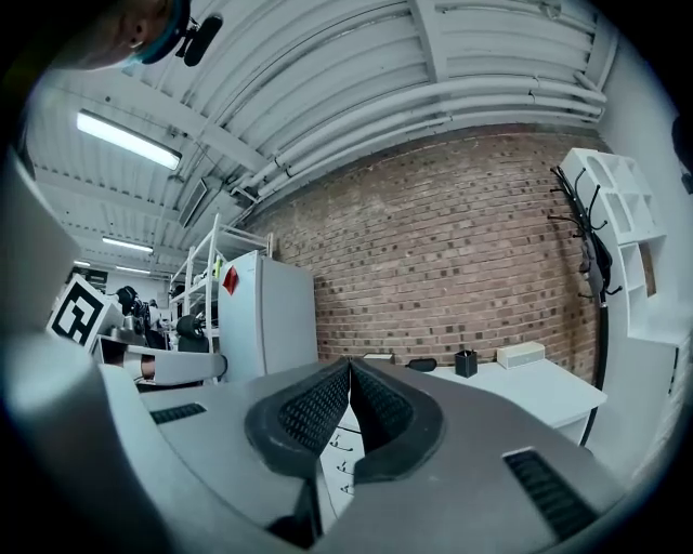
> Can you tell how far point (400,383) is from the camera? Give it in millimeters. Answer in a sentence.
Point (400,383) lies at roughly 75 millimeters from the camera.
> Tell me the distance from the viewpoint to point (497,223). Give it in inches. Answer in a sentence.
Point (497,223) lies at roughly 32.4 inches from the camera.
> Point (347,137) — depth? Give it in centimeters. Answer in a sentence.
From where the picture was taken, point (347,137) is about 110.8 centimeters away.
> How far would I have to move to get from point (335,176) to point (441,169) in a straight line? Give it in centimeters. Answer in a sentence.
A straight line from point (335,176) to point (441,169) would be 96.2 centimeters long.
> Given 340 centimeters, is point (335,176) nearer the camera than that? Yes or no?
yes
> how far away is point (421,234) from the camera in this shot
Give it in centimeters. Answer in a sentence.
Measured from the camera, point (421,234) is 104.3 centimeters away.
